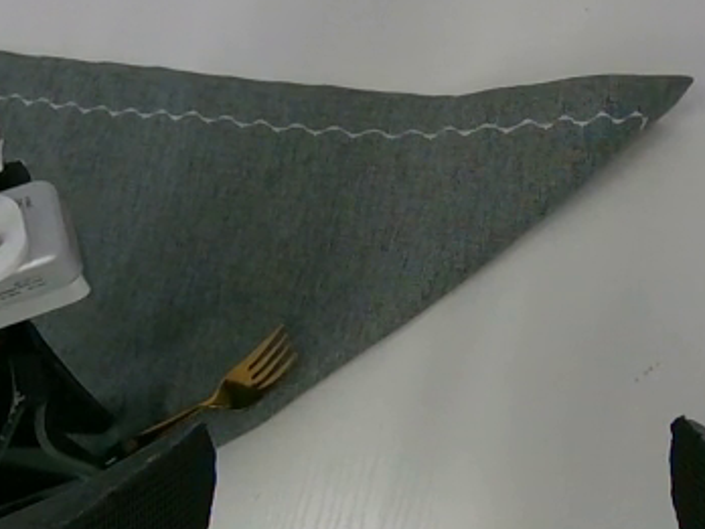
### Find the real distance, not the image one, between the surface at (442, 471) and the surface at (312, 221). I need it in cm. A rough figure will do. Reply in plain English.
That's roughly 15 centimetres.

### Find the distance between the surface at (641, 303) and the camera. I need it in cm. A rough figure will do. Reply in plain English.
Maybe 36 centimetres.

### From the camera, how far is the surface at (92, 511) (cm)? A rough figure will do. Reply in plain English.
10 centimetres.

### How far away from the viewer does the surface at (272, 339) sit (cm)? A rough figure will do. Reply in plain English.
It's about 42 centimetres away.

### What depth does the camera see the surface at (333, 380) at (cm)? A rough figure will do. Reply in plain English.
40 centimetres.

